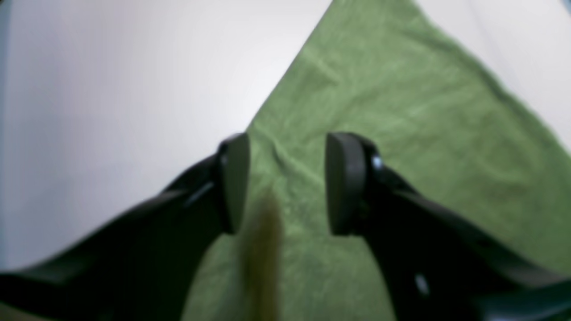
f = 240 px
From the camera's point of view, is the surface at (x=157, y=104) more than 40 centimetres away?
No.

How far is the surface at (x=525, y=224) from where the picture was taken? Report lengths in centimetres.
~21.6 centimetres.

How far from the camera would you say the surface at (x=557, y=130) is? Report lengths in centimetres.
~24.2 centimetres.

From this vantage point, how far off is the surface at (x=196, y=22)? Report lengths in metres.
~0.187 metres.

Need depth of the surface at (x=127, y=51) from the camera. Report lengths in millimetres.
~174 millimetres.

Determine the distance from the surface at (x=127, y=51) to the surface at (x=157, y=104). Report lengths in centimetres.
~4.5 centimetres.

